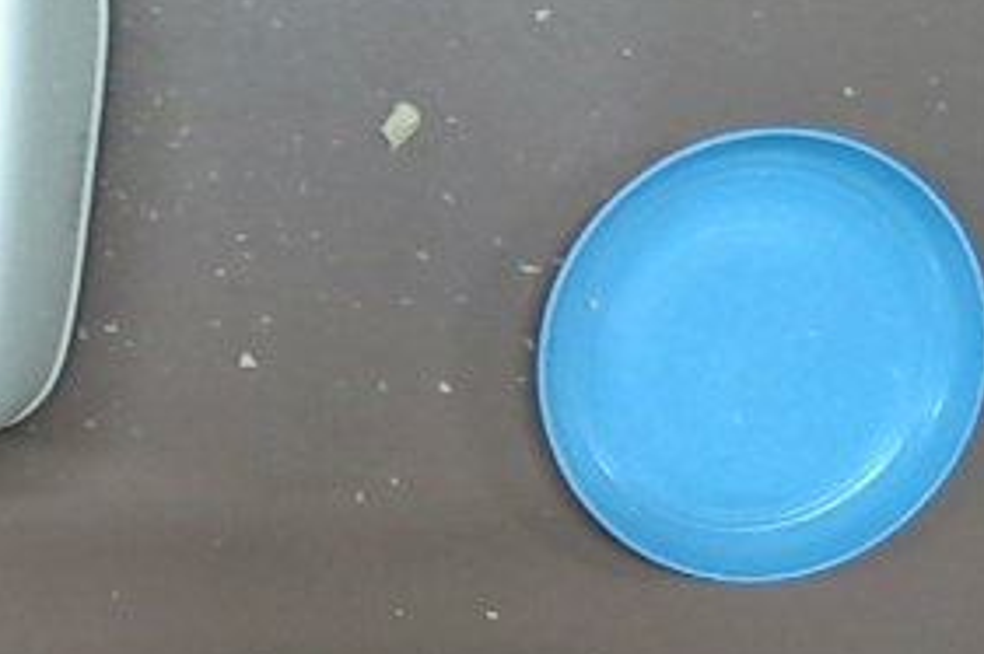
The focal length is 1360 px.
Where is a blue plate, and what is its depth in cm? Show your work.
Position in the image: (765, 347)
Endpoints: (765, 131), (765, 578)
Size in the image = 578 − 131 = 447 px
Physical size ≈ 19.8 cm
Distance = focal length × physical size / size in the image = 1360 × 19.8 / 447 = 60.2 cm
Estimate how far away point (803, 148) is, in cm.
57.2
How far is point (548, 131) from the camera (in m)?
0.585
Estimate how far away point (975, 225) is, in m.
0.599
